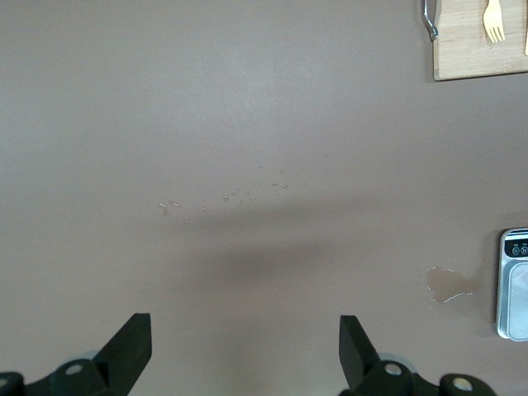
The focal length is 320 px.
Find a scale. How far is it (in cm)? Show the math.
Pixel: (512, 284)
Edges: (511, 229), (511, 340)
Span in the image = 340 - 229 = 111 px
Actual span ≈ 19.5 cm
Depth = focal length * actual span / span in the image = 320 * 19.5 / 111 = 56.2 cm
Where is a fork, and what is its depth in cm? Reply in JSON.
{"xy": [493, 20], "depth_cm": 46.9}
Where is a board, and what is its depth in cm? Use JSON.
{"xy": [479, 49], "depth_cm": 48.0}
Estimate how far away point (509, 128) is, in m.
0.512
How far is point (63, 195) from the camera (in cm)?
52.9
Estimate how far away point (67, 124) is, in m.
0.506
